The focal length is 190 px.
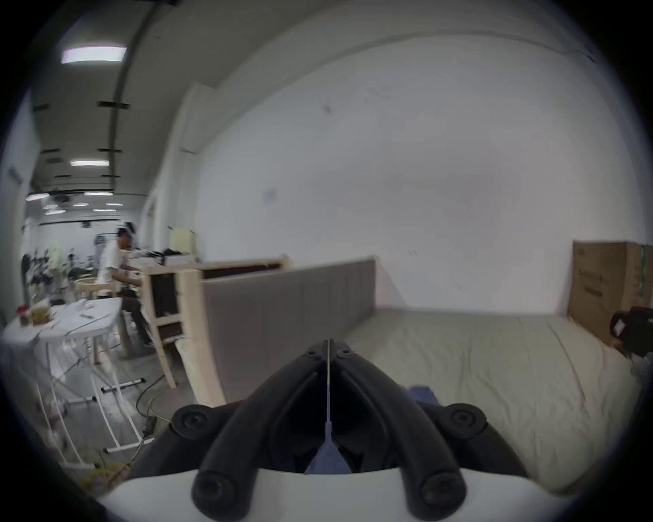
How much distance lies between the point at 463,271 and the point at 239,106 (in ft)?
11.798

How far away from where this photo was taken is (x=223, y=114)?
238.5 centimetres

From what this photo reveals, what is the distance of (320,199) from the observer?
1596 mm

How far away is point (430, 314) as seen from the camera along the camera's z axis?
109.1 cm

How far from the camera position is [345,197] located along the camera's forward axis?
4.821 ft

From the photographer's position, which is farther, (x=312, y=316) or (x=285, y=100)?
(x=285, y=100)

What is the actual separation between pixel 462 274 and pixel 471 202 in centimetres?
46.6

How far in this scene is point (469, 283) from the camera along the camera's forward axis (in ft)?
3.327

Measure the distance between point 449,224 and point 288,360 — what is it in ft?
3.872

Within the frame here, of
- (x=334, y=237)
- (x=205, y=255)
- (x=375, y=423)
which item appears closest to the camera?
(x=375, y=423)

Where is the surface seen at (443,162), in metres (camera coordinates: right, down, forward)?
(0.788, -0.673, 1.040)

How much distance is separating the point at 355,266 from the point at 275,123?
204.5cm

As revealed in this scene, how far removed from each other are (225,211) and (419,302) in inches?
104.70

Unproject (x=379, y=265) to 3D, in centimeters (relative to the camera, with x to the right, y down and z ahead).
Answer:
(37.9, 2.9, 135.2)

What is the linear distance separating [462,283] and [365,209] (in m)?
0.860

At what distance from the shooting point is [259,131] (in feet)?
6.758

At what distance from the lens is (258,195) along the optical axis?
6.704ft

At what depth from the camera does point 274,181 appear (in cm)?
190.0

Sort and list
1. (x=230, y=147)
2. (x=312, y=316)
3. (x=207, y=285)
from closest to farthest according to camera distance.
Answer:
(x=207, y=285), (x=312, y=316), (x=230, y=147)

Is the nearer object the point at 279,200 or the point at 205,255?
the point at 279,200

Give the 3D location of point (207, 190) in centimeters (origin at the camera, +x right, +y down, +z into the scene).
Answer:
(-212.1, -127.2, 289.3)

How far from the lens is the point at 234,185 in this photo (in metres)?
2.348

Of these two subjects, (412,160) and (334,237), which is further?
(334,237)
